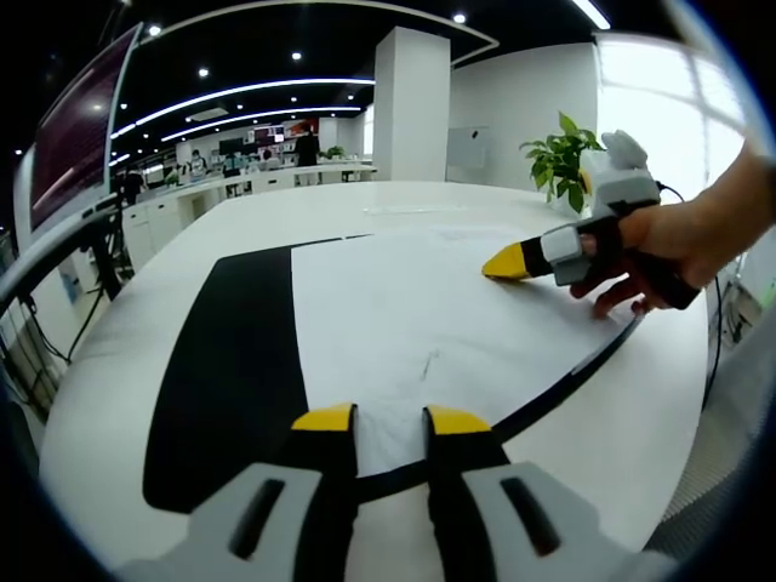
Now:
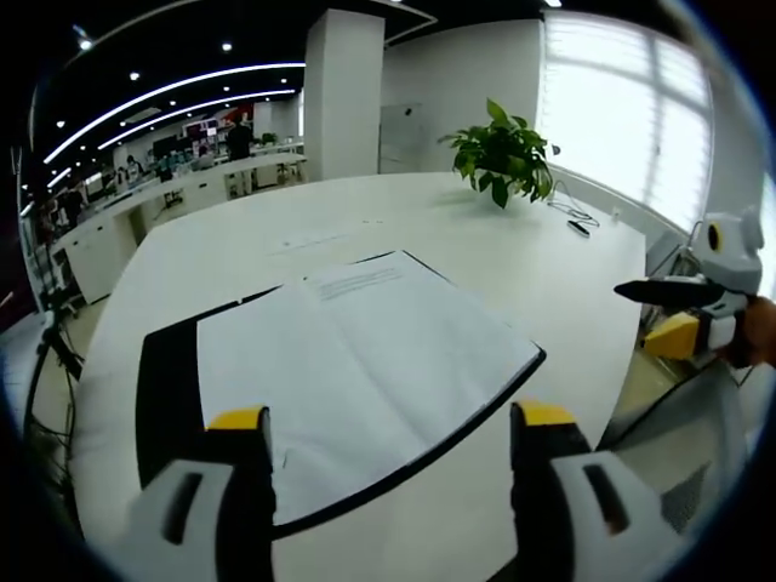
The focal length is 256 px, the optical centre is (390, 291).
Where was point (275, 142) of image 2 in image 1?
[342, 156]
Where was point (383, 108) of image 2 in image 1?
[450, 129]
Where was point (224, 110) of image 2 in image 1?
[290, 122]
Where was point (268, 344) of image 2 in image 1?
[386, 266]
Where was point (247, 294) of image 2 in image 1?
[350, 234]
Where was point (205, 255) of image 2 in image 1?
[292, 213]
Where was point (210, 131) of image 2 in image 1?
[277, 137]
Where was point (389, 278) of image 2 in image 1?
[500, 237]
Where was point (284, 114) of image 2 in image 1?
[349, 132]
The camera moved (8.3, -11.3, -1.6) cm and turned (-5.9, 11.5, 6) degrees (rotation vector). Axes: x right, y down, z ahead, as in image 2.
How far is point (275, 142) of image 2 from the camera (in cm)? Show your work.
Same point in image 1: (342, 156)
Lens distortion: too large to triangulate
Depth by eye ≈ 435.9 cm
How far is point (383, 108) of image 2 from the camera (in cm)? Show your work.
Same point in image 1: (450, 129)
Lens distortion: too large to triangulate
Depth by eye ≈ 302.1 cm
